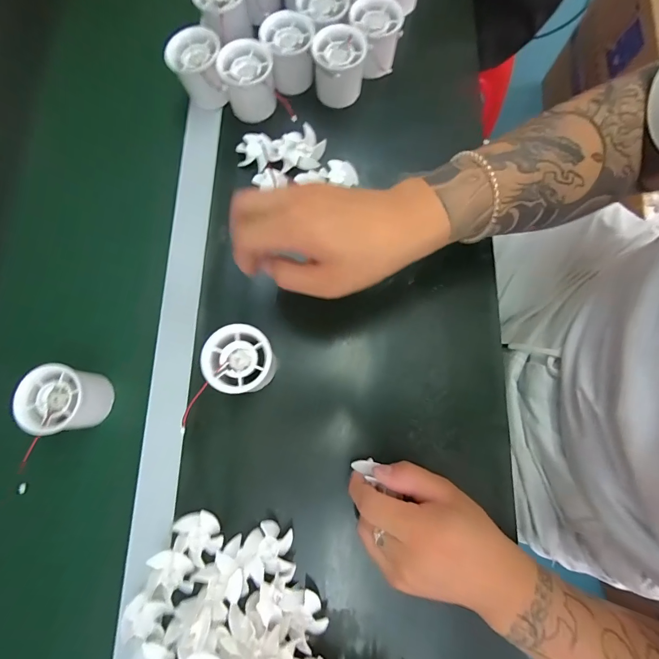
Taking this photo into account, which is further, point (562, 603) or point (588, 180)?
point (588, 180)

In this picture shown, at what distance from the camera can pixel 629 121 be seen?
0.266 meters

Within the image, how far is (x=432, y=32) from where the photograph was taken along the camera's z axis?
1.502ft

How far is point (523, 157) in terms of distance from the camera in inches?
10.59

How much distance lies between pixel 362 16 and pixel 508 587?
0.545 meters

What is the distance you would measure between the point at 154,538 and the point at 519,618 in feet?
1.005

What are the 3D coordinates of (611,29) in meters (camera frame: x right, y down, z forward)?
(0.749, -0.797, 0.954)

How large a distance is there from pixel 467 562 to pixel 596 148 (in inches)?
12.48

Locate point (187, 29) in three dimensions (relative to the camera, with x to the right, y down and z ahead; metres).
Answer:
(-0.145, -0.305, 0.365)

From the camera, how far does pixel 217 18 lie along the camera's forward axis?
1.266 ft

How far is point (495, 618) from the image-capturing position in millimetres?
261

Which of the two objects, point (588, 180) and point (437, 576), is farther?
point (588, 180)

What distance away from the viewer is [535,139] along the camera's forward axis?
275mm

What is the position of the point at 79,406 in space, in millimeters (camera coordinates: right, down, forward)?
(-216, 67, 311)

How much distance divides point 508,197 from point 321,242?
0.150 m

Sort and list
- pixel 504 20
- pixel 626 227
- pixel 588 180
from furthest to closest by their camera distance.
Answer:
pixel 504 20 > pixel 626 227 > pixel 588 180

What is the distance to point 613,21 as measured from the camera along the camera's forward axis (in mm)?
947

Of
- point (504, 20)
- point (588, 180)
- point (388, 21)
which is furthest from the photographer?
point (504, 20)

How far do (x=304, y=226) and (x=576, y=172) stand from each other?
0.216 metres

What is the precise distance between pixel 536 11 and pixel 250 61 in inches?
26.07

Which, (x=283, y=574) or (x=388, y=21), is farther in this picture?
(x=388, y=21)

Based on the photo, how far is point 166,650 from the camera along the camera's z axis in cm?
28.2

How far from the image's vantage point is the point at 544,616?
0.822ft
